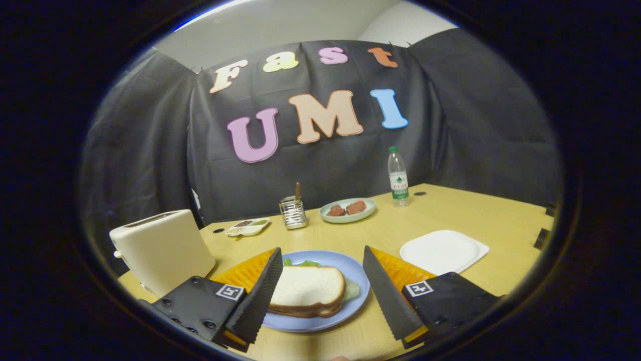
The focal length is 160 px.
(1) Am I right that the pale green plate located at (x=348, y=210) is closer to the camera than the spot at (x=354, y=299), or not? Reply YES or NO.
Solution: NO.
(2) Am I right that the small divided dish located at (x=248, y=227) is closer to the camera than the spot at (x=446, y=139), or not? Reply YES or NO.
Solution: YES.
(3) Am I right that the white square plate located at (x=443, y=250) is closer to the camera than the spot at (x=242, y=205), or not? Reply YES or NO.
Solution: YES.
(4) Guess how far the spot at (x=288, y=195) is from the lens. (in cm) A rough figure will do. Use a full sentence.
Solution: From the lens, the spot at (x=288, y=195) is about 87cm away.
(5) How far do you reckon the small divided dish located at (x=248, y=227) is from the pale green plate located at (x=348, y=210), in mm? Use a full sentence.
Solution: From the small divided dish located at (x=248, y=227) to the pale green plate located at (x=348, y=210) it is 382mm.
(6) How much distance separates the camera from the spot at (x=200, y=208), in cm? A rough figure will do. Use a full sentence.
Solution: The spot at (x=200, y=208) lies at roughly 80cm from the camera.
